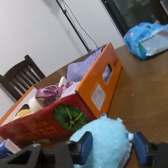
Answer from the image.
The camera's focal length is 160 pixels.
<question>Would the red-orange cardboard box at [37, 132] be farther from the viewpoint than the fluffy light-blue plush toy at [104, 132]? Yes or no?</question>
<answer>yes</answer>
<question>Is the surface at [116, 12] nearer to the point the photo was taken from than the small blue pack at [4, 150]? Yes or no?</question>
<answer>no</answer>
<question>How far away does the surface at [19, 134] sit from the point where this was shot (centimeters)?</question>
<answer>Its depth is about 31.2 centimeters.</answer>
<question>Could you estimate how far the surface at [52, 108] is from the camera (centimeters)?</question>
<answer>21.9 centimeters, roughly.</answer>
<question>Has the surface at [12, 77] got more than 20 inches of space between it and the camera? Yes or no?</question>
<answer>yes</answer>
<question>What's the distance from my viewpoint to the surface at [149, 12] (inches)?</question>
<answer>Looks like 64.1 inches.</answer>
